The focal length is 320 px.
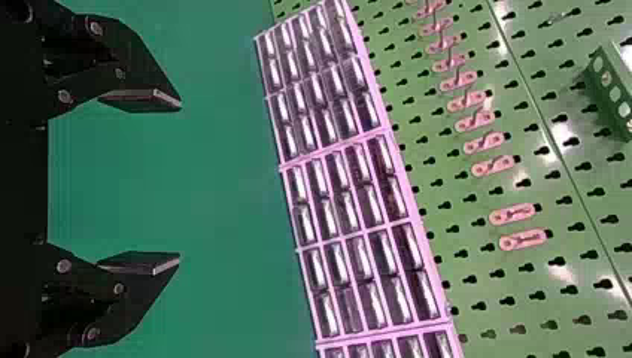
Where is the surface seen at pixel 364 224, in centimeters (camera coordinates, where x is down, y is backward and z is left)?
(7.4, -55.9, -8.1)

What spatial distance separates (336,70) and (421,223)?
13.37 inches

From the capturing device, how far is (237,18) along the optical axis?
69.7 cm

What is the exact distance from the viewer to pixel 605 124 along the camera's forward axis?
57.8cm

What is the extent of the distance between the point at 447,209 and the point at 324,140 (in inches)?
11.35

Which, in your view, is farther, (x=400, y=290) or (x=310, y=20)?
(x=310, y=20)

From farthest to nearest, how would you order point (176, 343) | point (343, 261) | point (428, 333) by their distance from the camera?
point (343, 261), point (428, 333), point (176, 343)

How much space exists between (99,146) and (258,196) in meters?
0.262

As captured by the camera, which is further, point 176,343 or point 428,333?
point 428,333

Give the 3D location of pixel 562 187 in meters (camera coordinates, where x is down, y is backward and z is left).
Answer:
(0.010, -0.586, -0.451)

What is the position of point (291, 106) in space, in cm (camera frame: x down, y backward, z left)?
(-15.2, -65.2, 5.3)

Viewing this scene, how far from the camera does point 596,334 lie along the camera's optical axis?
0.531 meters

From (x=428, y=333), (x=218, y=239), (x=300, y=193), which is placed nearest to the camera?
(x=218, y=239)

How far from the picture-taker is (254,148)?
1.952 ft

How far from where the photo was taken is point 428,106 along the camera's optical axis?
0.708 metres

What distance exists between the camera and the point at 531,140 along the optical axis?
61.9 centimetres

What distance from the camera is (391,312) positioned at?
1.696ft

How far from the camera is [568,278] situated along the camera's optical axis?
1.830 feet

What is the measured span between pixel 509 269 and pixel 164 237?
0.587 m

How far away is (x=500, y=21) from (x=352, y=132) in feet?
1.378

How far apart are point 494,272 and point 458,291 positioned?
0.076 metres

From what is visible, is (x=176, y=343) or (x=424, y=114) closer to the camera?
(x=176, y=343)

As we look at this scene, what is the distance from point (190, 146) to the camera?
1.500ft
